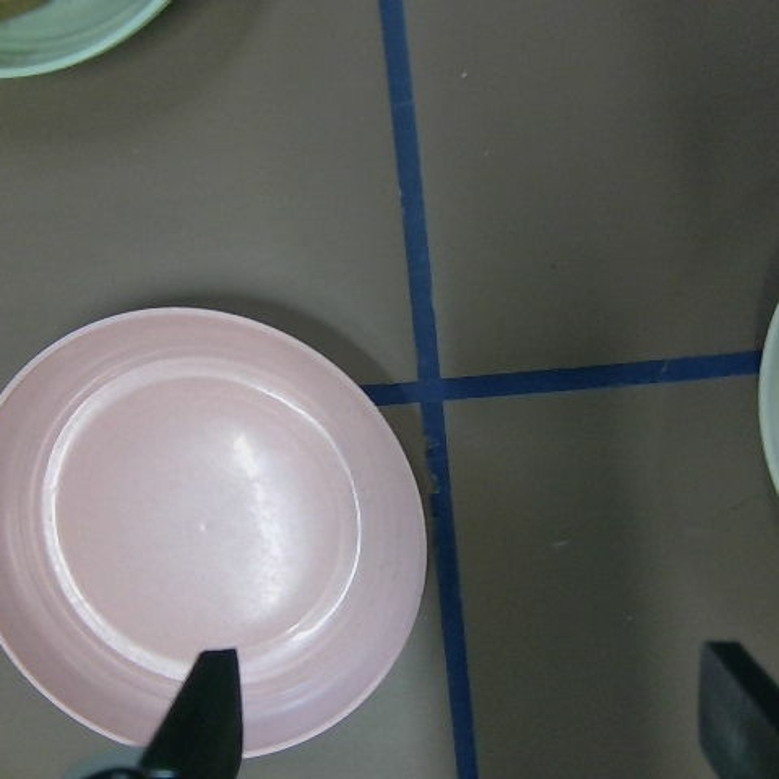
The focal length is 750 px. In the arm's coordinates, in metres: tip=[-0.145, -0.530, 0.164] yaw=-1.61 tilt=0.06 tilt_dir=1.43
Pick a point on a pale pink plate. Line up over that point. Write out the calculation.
Pale pink plate: at (187, 487)
Spot straight below the gripper: (460, 478)
Error right in the picture ~ -0.124 m
Error up in the picture ~ -0.003 m
Picture right, in the arm's axes = (cos(yaw), sin(yaw)) = (cos(-1.61), sin(-1.61)) = (-0.039, -0.999)
Picture up, in the arm's axes = (-sin(yaw), cos(yaw)) = (0.999, -0.039)
Move = error right * picture right + error up * picture up = -0.124 * (-0.039, -0.999) + (-0.003) * (0.999, -0.039) = (0.002, 0.124) m
Goal = tip + move = (-0.145, -0.530) + (0.002, 0.124) = (-0.143, -0.406) m
Distance to move = sqrt(0.002**2 + 0.124**2) = 0.124 m
Lined up already (within 0.02 m)? 0.124 >= 0.02, so no
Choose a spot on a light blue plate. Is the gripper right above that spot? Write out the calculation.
Light blue plate: at (62, 33)
Spot straight below the gripper: (460, 478)
Error right in the picture ~ -0.161 m
Error up in the picture ~ 0.191 m
Picture right, in the arm's axes = (cos(yaw), sin(yaw)) = (cos(-1.61), sin(-1.61)) = (-0.039, -0.999)
Picture up, in the arm's axes = (-sin(yaw), cos(yaw)) = (0.999, -0.039)
Move = error right * picture right + error up * picture up = -0.161 * (-0.039, -0.999) + 0.191 * (0.999, -0.039) = (0.197, 0.153) m
Goal = tip + move = (-0.145, -0.530) + (0.197, 0.153) = (0.052, -0.377) m
Distance to move = sqrt(0.197**2 + 0.153**2) = 0.249 m
Lined up (within 0.02 m)? 0.249 >= 0.02, so no
